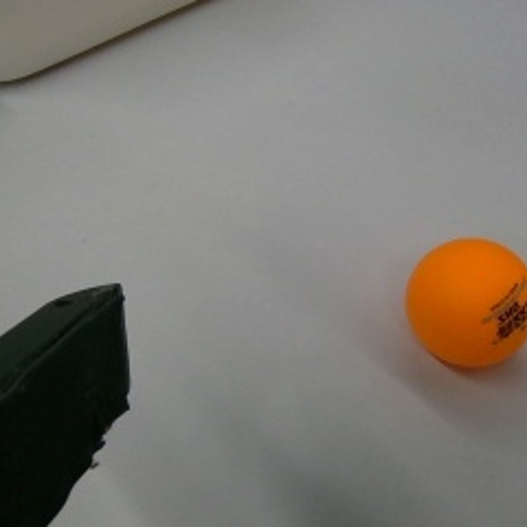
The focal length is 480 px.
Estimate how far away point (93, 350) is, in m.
0.067
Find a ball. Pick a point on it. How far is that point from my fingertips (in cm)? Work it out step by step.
Where the fingertips would meet: at (348, 300), depth ≈ 11.2 cm
Ball: at (473, 301), depth ≈ 13.3 cm
Ahead = object depth - fingertip depth = 13.3 - 11.2 = 2.1 cm
Right of the fingertips ≈ 3.7 cm
Down from the fingertips ≈ 0.2 cm
Total distance = √(ahead² + right² + down²) = √(2.1² + 3.7² + 0.2²) = 4.3 cm
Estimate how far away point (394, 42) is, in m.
0.281
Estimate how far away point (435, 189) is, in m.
0.205
